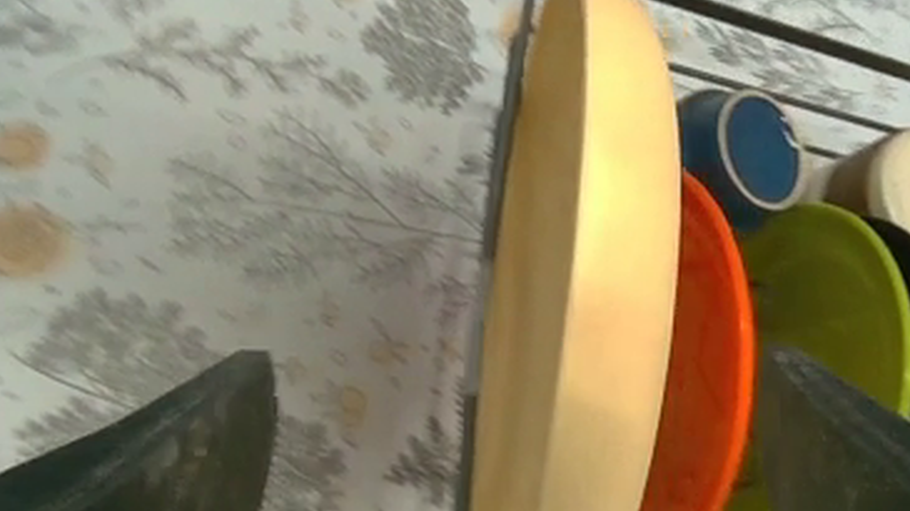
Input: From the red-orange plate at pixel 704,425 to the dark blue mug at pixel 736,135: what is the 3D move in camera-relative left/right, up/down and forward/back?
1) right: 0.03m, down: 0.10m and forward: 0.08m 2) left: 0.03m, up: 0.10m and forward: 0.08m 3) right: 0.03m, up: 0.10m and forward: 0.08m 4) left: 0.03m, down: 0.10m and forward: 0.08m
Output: 3
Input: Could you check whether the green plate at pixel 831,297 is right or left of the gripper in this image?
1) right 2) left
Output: 1
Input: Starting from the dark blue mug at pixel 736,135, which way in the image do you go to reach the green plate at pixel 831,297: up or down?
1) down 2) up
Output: 1
